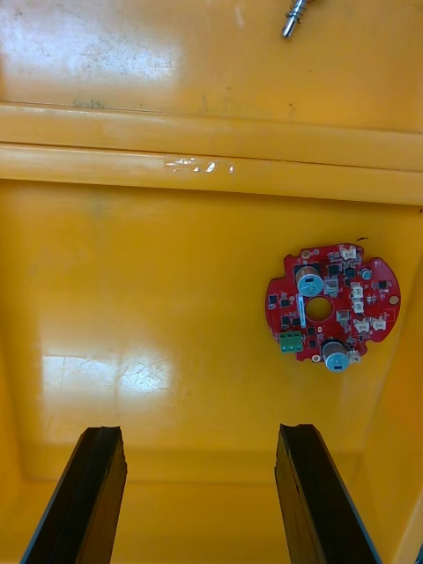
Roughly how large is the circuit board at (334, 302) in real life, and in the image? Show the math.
Real span ≈ 9.0 cm
Endpoints: (266, 299), (399, 306)
Apparent span = sqrt((399 - 266)^2 + (306 - 299)^2) = 133 px
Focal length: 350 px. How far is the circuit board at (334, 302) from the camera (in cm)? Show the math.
Depth = focal length * real span / apparent span = 350 * 9.0 / 133 = 23.7 cm
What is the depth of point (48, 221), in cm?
22.7
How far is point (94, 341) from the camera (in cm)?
26.0
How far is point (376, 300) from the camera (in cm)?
23.5
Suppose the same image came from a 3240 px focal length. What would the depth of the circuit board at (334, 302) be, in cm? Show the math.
Depth = focal length * real span / apparent span = 3240 * 9.0 / 133 = 219.2 cm
